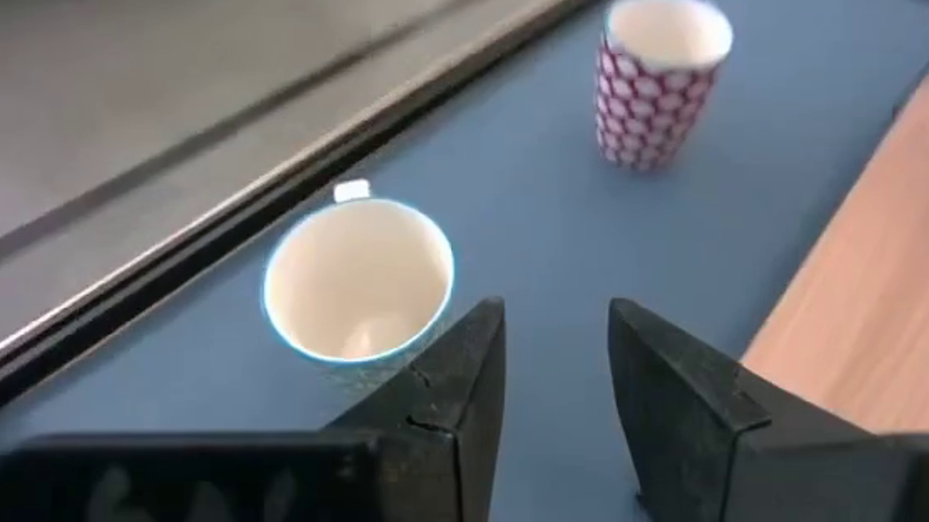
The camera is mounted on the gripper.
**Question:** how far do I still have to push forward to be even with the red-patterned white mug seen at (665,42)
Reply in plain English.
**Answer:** Close to 10.4in.

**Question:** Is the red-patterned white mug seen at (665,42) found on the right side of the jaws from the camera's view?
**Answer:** Yes.

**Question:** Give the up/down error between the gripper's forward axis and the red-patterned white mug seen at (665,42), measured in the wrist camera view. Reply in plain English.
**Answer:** The red-patterned white mug seen at (665,42) is 1.9in up.

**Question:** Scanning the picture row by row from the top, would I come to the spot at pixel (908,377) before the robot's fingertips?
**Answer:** No.

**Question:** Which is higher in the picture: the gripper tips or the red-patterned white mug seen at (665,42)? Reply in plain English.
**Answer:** In the picture, the red-patterned white mug seen at (665,42) appears higher than the gripper tips.

